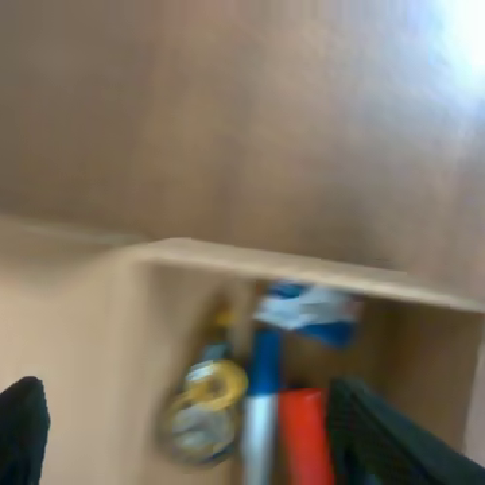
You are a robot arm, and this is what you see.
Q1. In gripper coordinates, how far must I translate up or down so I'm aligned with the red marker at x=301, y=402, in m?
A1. For the arm to point straight at the red marker at x=301, y=402, its up/down shift in the tool frame is 0.111 metres down.

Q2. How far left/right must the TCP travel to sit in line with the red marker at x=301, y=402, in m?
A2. Roughly 0.060 metres to the right for the red marker at x=301, y=402.

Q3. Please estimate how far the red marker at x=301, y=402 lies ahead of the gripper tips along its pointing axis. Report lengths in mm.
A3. About 106 millimetres, forward only.

